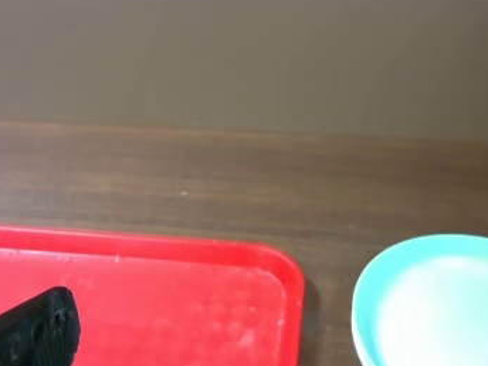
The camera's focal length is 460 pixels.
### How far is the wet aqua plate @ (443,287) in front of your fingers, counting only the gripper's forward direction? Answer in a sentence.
Moving straight along its axis, the tool tip reaches the level of the wet aqua plate @ (443,287) after 0.208 m.

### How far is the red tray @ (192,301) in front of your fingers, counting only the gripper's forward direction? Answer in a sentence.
Moving straight along its axis, the tool tip reaches the level of the red tray @ (192,301) after 0.193 m.

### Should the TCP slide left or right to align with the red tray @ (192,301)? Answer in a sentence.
To line up with the red tray @ (192,301), the gripper must shift left.

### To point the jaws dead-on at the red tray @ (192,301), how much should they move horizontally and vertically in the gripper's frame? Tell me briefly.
Move 0.082 m to the left and 0.182 m down.

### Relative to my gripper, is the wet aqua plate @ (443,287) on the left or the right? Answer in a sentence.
In this image, the wet aqua plate @ (443,287) sits on the gripper's right.

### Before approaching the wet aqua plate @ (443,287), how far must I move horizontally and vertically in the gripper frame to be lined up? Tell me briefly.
You'd move 0.111 m to the right and 0.181 m down.

